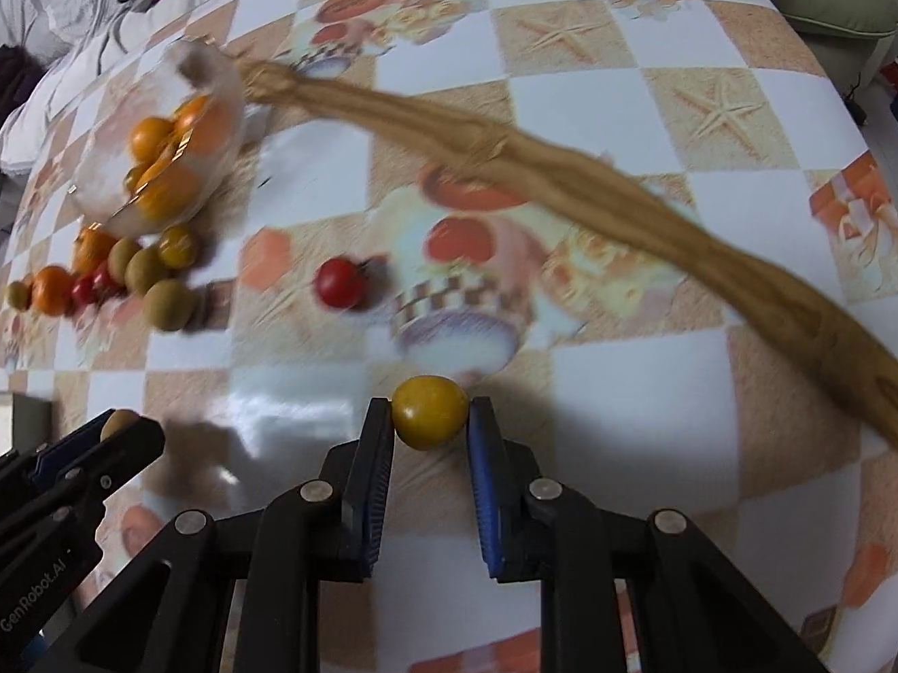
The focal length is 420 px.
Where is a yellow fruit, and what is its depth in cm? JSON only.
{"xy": [428, 405], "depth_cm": 10.9}
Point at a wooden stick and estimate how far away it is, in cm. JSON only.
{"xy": [443, 129], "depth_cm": 16.3}
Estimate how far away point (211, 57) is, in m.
0.189
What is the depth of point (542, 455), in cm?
12.8
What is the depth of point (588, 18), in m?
0.172
